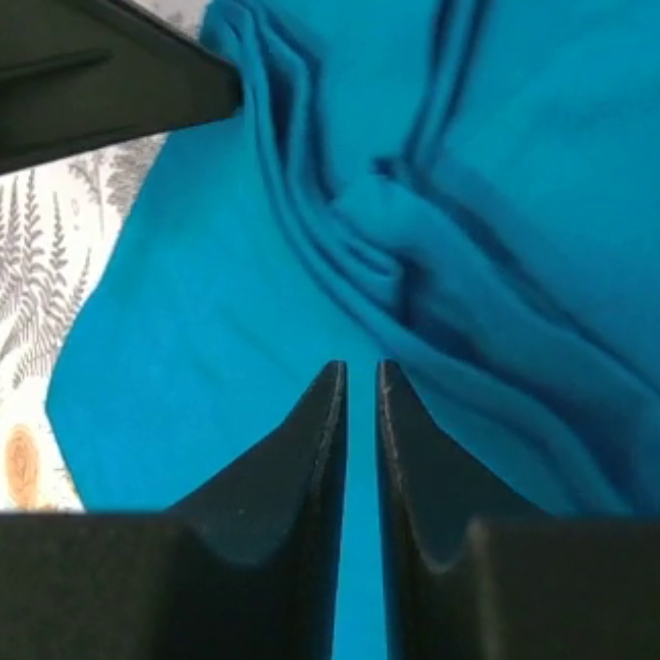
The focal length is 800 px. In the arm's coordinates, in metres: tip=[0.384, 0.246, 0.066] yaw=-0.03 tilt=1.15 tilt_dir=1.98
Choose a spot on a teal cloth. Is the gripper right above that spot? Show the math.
Teal cloth: pixel (622, 133)
Where the gripper would land: (468, 373)
Offset right in the image ≈ 0.035 m
Offset up in the image ≈ 0.047 m
Image right, in the arm's axes = (cos(yaw), sin(yaw)) = (cos(-0.03), sin(-0.03)) = (1.000, -0.030)
Image up, in the arm's axes = (-sin(yaw), cos(yaw)) = (0.030, 1.000)
Move = offset right × image right + offset up × image up = 0.035 × (1.000, -0.030) + 0.047 × (0.030, 1.000) = (0.036, 0.046) m
Goal = tip + move = (0.384, 0.246) + (0.036, 0.046) = (0.420, 0.292) m
Distance to move = √(0.036² + 0.046²) = 0.058 m
Lined up (within 0.02 m)? 0.058 ≥ 0.02, so no
